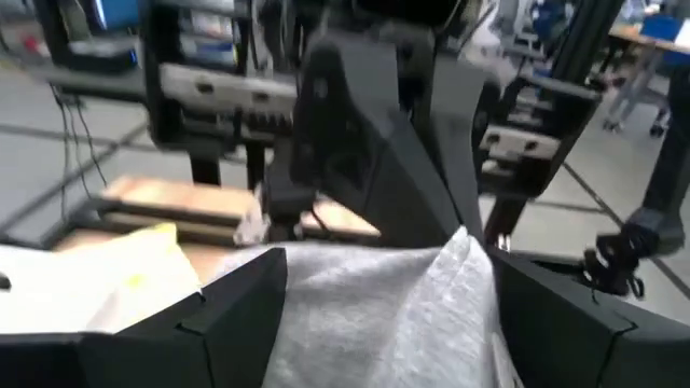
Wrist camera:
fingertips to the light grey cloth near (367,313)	0.022m
